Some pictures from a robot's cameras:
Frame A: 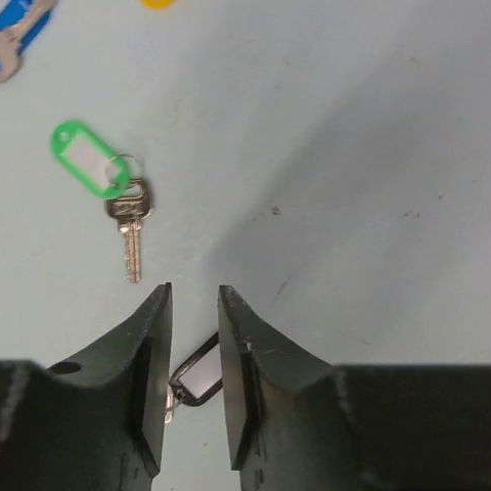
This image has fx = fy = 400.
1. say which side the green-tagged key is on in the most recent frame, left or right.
left
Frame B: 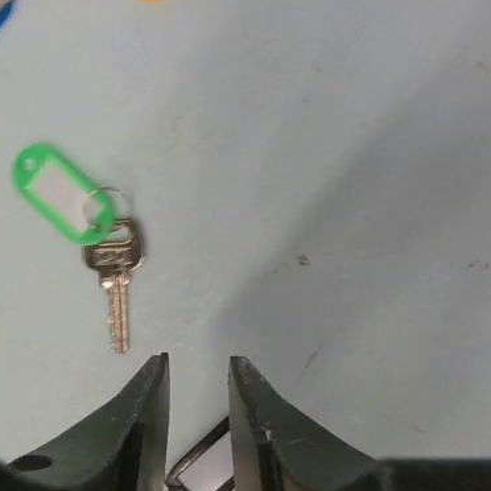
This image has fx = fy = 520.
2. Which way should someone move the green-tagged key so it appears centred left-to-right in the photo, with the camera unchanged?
right
